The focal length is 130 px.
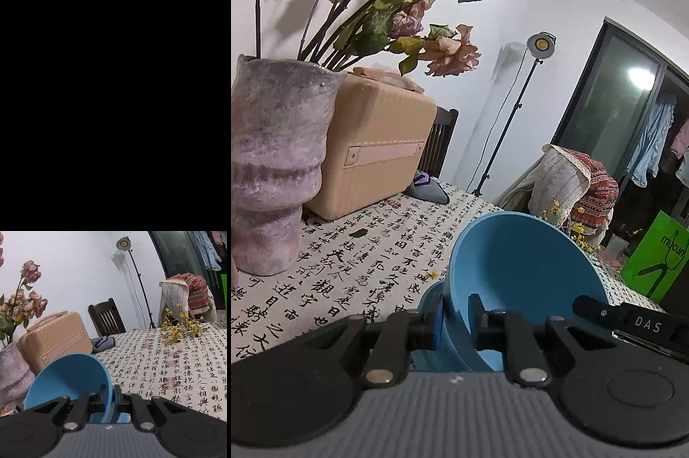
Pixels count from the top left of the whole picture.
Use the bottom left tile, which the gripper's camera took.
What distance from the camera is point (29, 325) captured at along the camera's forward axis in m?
0.552

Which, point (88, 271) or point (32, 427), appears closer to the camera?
point (32, 427)

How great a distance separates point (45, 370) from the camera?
0.636ft

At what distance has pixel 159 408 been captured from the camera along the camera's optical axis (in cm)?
6.9

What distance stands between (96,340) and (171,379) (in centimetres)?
49.6

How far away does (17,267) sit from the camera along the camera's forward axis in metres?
0.484

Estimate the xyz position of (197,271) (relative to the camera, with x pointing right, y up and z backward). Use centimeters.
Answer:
(133.5, 120.4, -151.7)

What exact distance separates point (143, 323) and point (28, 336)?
1.850 meters

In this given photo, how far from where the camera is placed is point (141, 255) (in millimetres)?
1582

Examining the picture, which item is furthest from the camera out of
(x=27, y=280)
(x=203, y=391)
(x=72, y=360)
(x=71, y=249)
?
(x=71, y=249)

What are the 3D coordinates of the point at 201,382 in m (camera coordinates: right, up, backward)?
(0.240, -0.096, -0.281)

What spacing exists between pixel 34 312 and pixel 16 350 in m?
0.138

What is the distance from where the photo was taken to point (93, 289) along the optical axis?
1101mm

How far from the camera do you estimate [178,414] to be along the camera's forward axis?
5.9 centimetres

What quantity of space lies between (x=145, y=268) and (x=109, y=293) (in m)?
0.794

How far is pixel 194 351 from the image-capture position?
1.384 ft

